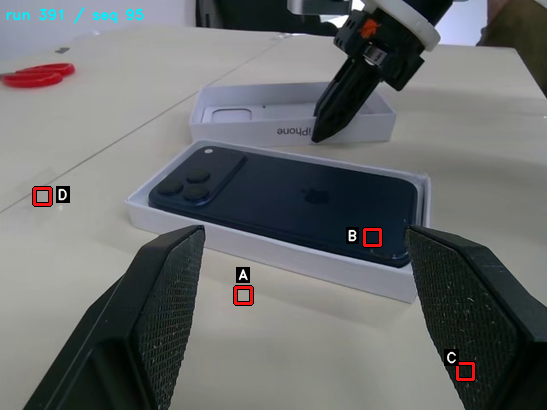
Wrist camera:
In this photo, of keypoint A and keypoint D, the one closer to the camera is keypoint A.
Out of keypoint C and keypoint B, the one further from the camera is keypoint B.
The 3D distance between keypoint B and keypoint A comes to 2.9 in.
